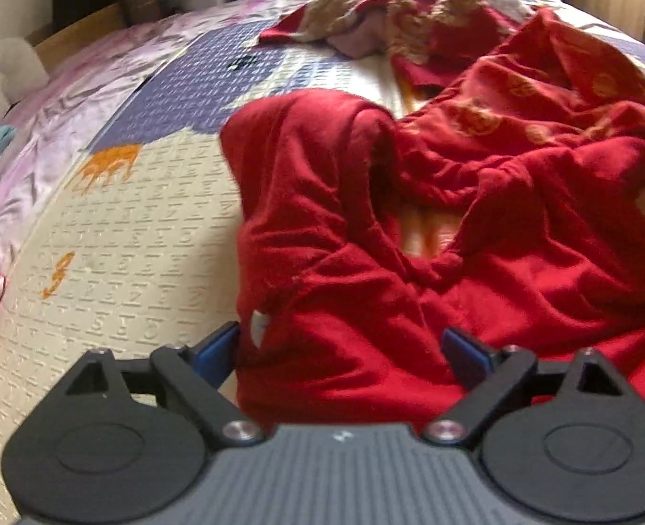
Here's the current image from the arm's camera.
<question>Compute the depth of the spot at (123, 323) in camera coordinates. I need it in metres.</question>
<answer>About 0.208 metres from the camera.</answer>
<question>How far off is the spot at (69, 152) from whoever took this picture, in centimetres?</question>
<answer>I'd say 40.9 centimetres.</answer>
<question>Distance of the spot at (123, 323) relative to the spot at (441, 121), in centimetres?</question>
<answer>That's roughly 28.6 centimetres.</answer>
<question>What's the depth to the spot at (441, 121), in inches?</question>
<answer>I'd say 10.2 inches.</answer>
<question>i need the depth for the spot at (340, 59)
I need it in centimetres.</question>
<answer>Roughly 41.5 centimetres.</answer>
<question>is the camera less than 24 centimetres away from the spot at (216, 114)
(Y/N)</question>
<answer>N</answer>
